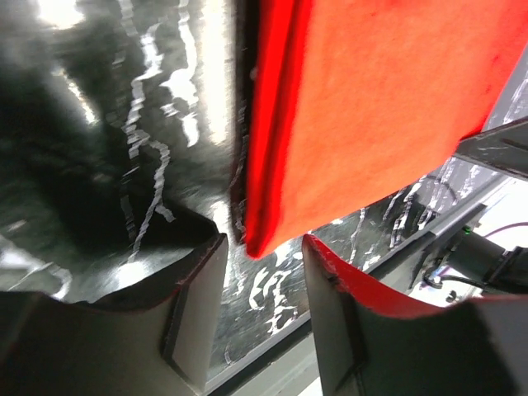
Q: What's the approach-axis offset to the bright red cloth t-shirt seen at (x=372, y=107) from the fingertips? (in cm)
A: 6.2cm
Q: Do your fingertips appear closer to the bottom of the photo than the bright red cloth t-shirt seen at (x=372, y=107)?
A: yes
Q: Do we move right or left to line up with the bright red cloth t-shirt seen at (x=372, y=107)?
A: right
